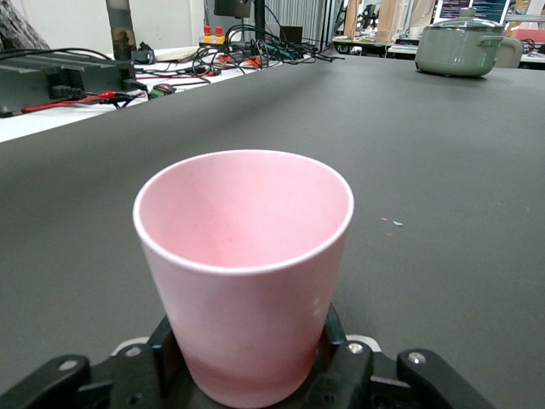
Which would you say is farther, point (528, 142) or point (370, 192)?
point (528, 142)

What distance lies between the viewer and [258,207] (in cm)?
14.6

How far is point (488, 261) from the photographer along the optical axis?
217mm

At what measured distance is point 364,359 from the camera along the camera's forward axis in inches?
4.22

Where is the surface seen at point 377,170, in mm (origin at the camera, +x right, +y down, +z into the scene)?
(107, -39, 344)

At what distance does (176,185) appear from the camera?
126mm

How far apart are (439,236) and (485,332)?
0.088m

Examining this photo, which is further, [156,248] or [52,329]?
[52,329]

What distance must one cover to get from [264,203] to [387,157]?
0.278m

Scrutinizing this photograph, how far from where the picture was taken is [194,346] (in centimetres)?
10.7

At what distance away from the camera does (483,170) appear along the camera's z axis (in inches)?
14.15

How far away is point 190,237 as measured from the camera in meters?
0.137

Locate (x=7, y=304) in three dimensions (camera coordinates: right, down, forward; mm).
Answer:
(-137, 49, 168)

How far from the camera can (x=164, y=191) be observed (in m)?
0.121

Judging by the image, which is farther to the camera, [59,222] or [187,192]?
[59,222]

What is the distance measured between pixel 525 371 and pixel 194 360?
5.71 inches

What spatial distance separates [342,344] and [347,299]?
0.065 m
